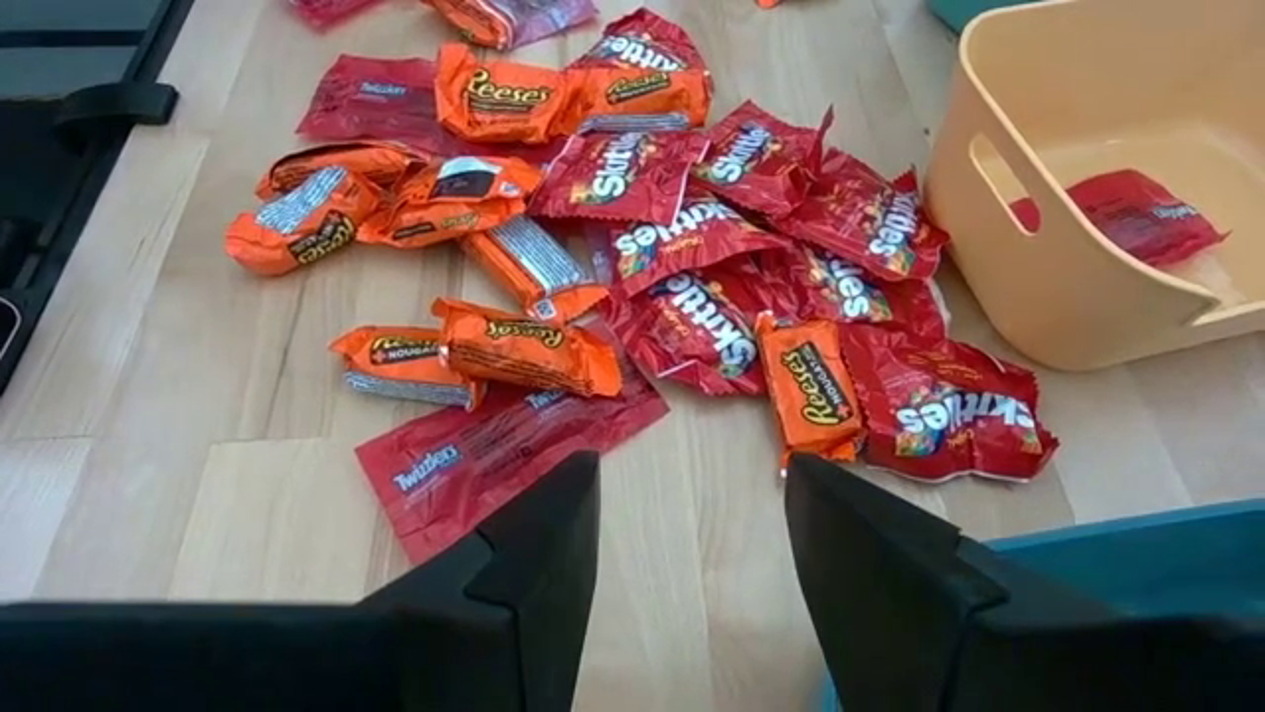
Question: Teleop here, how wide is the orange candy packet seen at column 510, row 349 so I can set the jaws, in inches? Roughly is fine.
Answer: 1

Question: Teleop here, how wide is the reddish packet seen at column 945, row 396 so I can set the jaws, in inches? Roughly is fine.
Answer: 3

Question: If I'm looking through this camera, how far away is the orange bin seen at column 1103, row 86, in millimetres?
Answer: 301

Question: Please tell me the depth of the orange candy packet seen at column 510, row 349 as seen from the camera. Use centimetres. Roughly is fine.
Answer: 24

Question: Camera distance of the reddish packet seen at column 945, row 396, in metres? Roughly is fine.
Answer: 0.24

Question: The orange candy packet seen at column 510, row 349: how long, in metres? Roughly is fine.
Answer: 0.07

